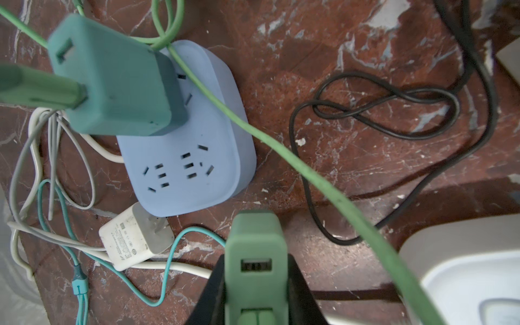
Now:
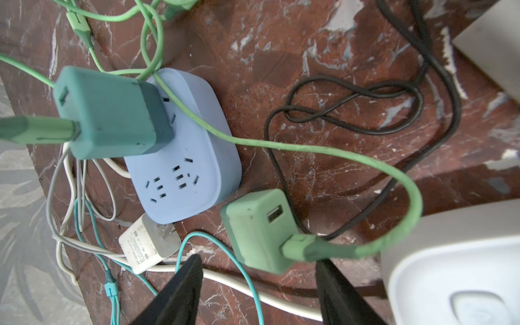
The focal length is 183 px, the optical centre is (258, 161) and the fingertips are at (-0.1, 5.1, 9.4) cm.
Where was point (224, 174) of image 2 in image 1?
[244, 167]
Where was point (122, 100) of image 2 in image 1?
[138, 68]
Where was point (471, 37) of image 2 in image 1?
[515, 53]
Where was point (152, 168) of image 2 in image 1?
[155, 153]
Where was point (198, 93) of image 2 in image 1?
[219, 74]
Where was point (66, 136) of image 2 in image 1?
[68, 101]
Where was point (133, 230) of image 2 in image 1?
[119, 221]
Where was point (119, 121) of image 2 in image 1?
[136, 92]
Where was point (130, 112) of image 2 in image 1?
[146, 84]
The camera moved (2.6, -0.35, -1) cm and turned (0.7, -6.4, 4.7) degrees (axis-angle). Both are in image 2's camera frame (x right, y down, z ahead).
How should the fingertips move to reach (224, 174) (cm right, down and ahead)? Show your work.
Same point in image 1: (244, 167)
Lens distortion: small
Without the rotation = (244, 167) rotated by (-0.7, 6.4, -4.7) degrees = (265, 170)
Shift in x = 265 - 224 = 41 px
Pixels from centre = 265 - 258 = 7 px
Depth = (focal length * move right - pixels from centre * move ahead) / shift = (183 * 2.6 - 7 * (-1)) / 41 = (475.8 - (-7)) / 41 = 482.8 / 41 = 11.8 cm
Right of the camera = (x - centre x) * depth / focal length = (224 - 258) * 11.8 / 183 = -2.2 cm
Down from the camera = (y - centre y) * depth / focal length = (174 - 161) * 11.8 / 183 = 0.8 cm
Offset = (right, down, depth) - fingertips = (-2.2, 0.8, 11.8) - (-0.1, 5.1, 9.4) = (-2.1, -4.3, 2.4) cm
Between the fingers? no
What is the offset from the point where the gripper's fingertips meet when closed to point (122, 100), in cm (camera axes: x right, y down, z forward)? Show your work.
Same point in image 1: (138, 68)
Lens distortion: small
Without the rotation = (138, 68) rotated by (-0.7, 6.4, -4.7) degrees = (159, 85)
Shift in x = 159 - 122 = 37 px
Pixels from centre = 159 - 258 = -99 px
Depth = (focal length * move right - pixels from centre * move ahead) / shift = (183 * 2.6 - (-99) * (-1)) / 37 = (475.8 - 99) / 37 = 376.8 / 37 = 10.2 cm
Right of the camera ≈ -7.6 cm
Down from the camera ≈ -3.2 cm
Offset = (right, down, depth) - fingertips = (-7.6, -3.2, 10.2) - (-0.1, 5.1, 9.4) = (-7.5, -8.3, 0.8) cm
Between the fingers? no
